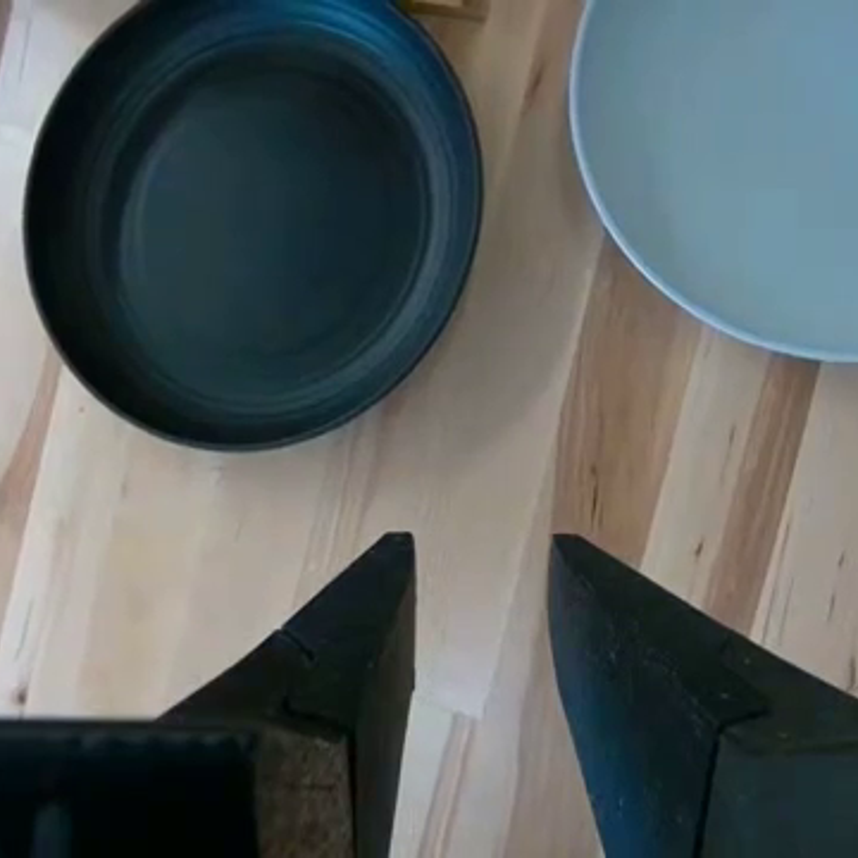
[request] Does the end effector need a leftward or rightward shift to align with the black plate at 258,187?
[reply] left
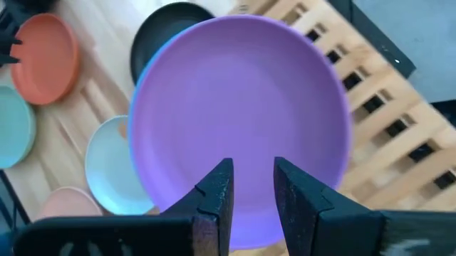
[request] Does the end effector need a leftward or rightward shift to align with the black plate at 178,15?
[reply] left
